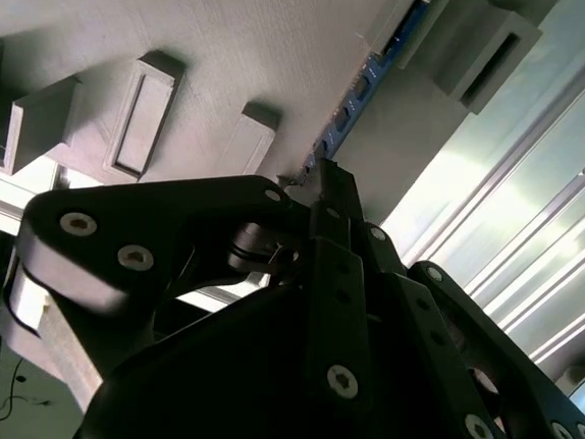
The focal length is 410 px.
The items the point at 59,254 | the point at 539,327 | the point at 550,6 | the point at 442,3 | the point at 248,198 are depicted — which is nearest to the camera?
the point at 59,254

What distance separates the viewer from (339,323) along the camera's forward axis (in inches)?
3.10

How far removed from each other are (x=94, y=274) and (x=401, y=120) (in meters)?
0.15

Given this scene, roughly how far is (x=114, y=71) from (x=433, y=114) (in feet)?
0.47

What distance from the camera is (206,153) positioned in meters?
0.20

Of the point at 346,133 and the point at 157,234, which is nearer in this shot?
the point at 157,234

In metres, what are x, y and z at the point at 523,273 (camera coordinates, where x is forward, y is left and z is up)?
(0.235, -0.136, -0.032)

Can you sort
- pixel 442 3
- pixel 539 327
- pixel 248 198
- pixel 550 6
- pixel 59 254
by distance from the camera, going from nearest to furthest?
pixel 59 254 < pixel 248 198 < pixel 442 3 < pixel 550 6 < pixel 539 327

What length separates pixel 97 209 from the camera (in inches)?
3.28

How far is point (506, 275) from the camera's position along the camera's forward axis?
9.30 inches

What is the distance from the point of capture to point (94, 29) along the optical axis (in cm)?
16.7

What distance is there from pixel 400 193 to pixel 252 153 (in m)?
0.08

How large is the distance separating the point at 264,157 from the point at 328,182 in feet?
0.19

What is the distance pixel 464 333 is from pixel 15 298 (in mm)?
106

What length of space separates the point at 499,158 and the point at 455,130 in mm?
31

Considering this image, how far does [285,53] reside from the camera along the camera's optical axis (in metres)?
0.17

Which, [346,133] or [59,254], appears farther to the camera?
[346,133]

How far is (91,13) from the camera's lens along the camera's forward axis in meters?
0.16

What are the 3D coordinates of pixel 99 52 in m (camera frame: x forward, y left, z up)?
(0.172, 0.083, 0.072)

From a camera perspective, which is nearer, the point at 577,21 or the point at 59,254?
the point at 59,254

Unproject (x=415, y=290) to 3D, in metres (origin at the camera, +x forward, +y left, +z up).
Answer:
(0.100, -0.031, -0.018)

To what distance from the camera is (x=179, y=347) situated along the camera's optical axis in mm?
68

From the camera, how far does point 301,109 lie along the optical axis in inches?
7.17
